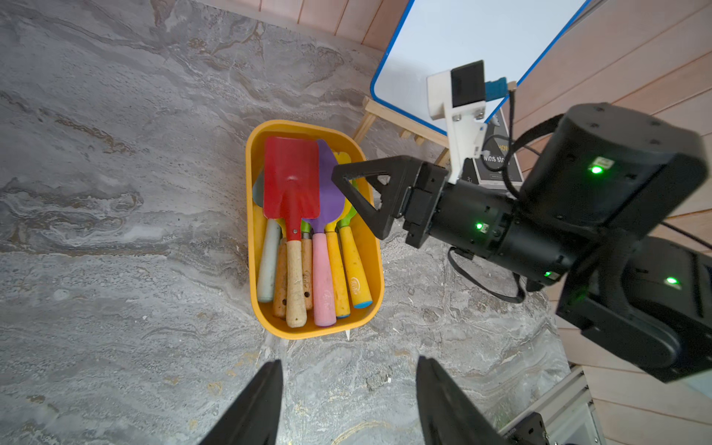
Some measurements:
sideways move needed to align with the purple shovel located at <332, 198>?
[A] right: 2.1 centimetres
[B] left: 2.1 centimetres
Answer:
B
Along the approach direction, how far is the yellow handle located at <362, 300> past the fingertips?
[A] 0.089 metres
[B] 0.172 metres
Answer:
B
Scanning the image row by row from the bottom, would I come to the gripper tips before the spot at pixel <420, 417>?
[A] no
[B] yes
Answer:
A
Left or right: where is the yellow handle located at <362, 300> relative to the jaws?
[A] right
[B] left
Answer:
A
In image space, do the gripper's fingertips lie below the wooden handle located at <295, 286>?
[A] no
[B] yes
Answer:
B
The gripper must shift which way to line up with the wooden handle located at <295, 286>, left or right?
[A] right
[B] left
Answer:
B
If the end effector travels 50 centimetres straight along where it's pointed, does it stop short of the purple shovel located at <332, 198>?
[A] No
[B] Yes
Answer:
A
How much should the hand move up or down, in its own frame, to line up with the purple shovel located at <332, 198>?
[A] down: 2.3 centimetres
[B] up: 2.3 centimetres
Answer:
A
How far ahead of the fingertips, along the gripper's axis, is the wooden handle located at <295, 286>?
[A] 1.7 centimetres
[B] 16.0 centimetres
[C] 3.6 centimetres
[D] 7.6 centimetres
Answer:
B
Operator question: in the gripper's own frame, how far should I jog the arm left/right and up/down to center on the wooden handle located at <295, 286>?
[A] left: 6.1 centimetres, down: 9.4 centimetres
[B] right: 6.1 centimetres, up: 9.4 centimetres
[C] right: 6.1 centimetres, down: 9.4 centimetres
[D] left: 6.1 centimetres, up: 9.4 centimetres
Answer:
A
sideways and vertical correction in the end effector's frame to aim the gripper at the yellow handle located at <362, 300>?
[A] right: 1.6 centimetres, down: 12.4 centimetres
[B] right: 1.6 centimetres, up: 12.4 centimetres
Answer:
A
